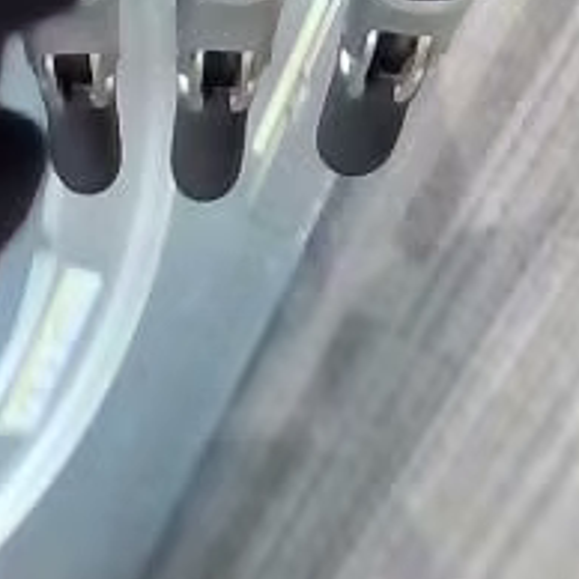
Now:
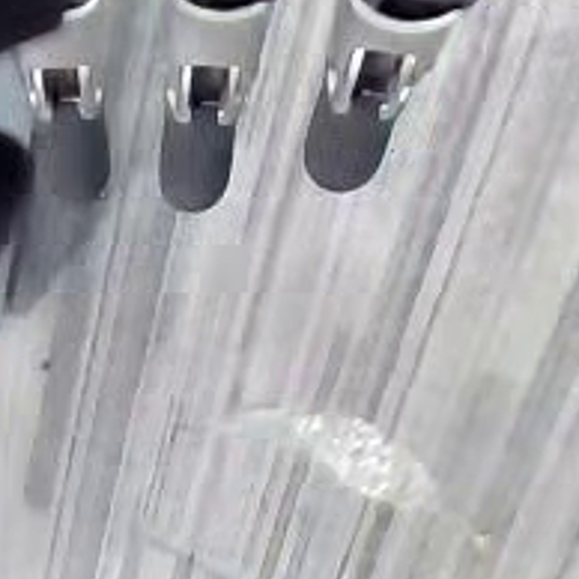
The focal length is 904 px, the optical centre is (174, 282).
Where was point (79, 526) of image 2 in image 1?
out of view
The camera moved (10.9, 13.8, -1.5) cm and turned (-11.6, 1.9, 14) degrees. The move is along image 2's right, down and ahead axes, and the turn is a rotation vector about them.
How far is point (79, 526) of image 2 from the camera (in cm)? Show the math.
Same point in image 1: out of view, so can't triangulate
Estimated depth ≈ 84.7 cm
